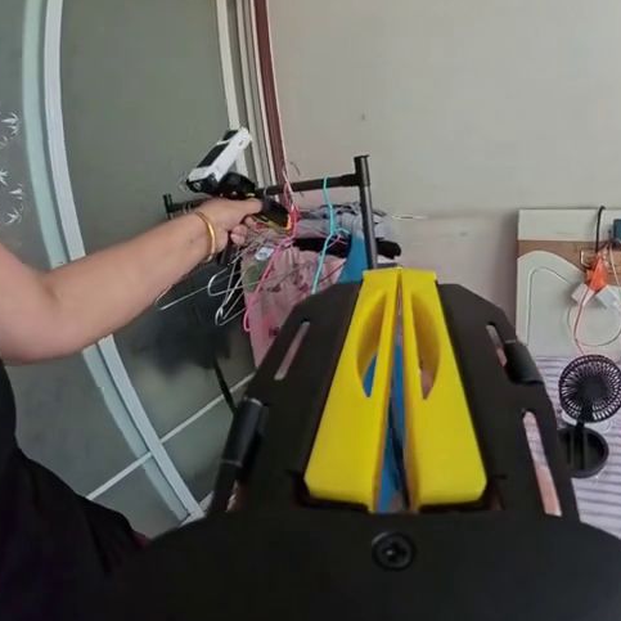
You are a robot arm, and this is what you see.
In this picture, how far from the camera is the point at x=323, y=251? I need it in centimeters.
Estimated at 157.5 centimeters.

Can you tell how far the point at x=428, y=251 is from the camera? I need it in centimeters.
That's 166.4 centimeters.

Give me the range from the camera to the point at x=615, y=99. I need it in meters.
Approximately 0.849 meters.

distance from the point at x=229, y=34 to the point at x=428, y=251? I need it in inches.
Roughly 63.4 inches.

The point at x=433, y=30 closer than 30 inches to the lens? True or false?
false

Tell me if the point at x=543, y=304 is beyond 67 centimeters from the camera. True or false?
true

